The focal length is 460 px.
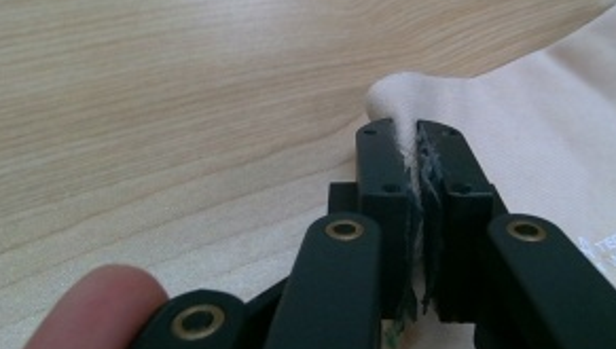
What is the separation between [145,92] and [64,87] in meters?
0.021

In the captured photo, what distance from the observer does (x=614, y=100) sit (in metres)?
0.133

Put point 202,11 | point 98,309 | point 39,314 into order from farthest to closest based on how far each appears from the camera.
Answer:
point 202,11, point 39,314, point 98,309

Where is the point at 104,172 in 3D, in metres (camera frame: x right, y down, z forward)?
(-0.050, -0.001, 0.120)

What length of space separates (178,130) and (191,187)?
0.018 m

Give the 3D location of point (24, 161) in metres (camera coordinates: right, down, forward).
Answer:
(-0.069, -0.003, 0.121)

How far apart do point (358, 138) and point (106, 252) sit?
6.4 centimetres

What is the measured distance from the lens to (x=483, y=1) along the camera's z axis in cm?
15.7

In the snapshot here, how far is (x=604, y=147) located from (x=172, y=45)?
0.421ft

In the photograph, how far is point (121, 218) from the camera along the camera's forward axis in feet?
0.377

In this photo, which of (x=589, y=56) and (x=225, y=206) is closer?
(x=225, y=206)

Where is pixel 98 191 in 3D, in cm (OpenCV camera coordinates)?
(-5.0, 0.4, 11.8)

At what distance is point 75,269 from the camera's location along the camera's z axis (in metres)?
0.109

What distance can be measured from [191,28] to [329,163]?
62 mm

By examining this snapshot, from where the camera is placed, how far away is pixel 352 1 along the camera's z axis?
0.152 m

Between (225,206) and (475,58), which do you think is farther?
(475,58)

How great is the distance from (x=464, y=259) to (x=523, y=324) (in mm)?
21

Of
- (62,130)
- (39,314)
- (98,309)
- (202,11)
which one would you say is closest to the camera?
(98,309)

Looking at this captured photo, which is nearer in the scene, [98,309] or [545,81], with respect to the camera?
[98,309]

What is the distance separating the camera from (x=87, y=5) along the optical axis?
0.145 meters

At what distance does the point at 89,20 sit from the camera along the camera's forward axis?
0.466 feet

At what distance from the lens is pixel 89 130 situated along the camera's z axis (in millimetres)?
125

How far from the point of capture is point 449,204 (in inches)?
2.98
